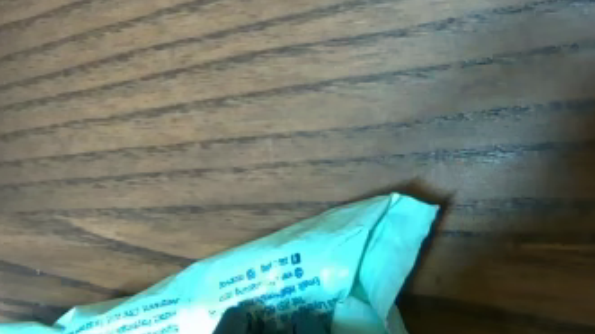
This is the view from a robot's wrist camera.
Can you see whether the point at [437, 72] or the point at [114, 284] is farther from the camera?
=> point at [114, 284]
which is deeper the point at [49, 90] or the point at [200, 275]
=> point at [49, 90]
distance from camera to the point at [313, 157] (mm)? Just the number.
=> 114
